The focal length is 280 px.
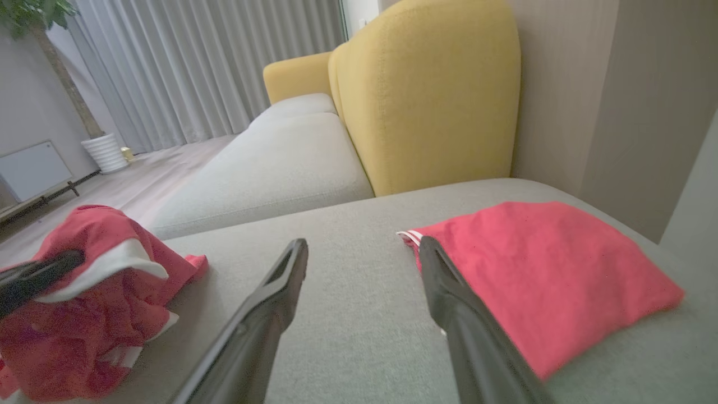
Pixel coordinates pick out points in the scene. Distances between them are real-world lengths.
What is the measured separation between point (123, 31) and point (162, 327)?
168.42 inches

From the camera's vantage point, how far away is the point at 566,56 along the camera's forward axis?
438mm

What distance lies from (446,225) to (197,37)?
13.076 ft

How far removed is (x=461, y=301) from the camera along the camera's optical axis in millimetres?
77

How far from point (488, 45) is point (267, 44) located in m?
3.514

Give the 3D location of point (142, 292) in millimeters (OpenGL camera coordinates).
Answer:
(-188, -59, -235)

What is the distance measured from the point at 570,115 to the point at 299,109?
1635 millimetres

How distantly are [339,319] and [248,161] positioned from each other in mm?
712

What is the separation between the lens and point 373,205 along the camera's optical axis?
465mm

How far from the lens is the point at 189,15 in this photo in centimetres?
294.9

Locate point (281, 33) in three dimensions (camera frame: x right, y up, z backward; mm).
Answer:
(-906, 2227, -3166)

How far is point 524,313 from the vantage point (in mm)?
213

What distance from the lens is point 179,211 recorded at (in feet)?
2.163

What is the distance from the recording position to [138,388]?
0.749 ft

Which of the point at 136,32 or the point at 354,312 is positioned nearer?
the point at 354,312

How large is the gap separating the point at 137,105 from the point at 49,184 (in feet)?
5.666

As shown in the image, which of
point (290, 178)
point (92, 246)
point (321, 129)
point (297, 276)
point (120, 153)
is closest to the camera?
point (297, 276)

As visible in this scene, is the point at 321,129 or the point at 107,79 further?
the point at 107,79

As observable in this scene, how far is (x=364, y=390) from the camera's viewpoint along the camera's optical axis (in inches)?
8.13

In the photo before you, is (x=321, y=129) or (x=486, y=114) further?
(x=321, y=129)

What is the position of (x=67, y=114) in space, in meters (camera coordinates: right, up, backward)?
(-2.955, 1.109, -2.637)

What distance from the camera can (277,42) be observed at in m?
3.210

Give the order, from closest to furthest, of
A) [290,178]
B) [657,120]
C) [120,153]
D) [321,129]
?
[657,120]
[290,178]
[321,129]
[120,153]
